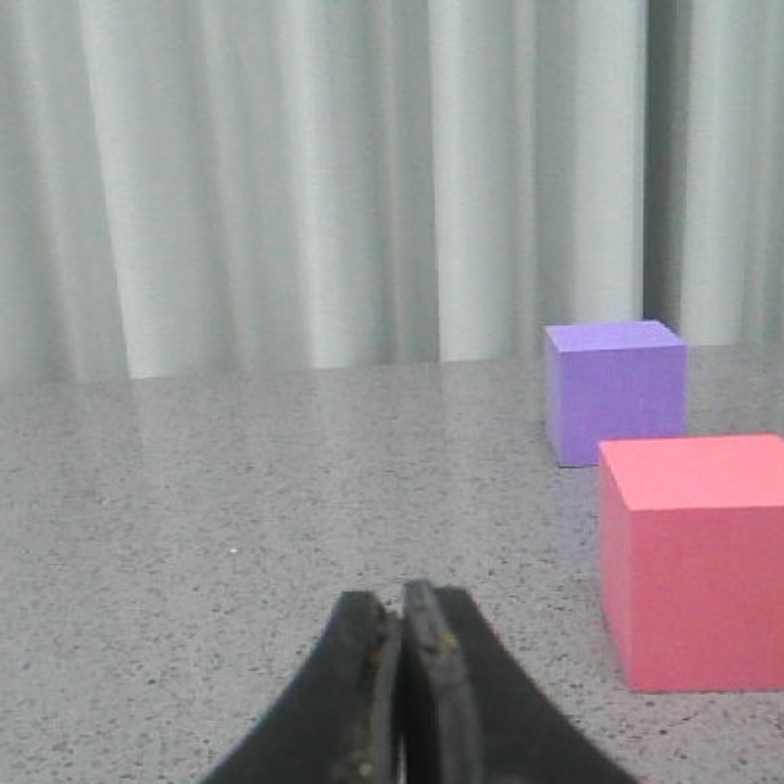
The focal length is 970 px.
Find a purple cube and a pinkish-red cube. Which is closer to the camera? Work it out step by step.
Purple cube: at (616, 390), depth ≈ 47.3 cm
Pinkish-red cube: at (721, 562), depth ≈ 28.1 cm
Comparison: 28.1 < 47.3
Closer to the camera: pinkish-red cube
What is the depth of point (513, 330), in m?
0.73
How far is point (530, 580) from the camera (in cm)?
37.1
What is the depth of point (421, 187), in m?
0.71
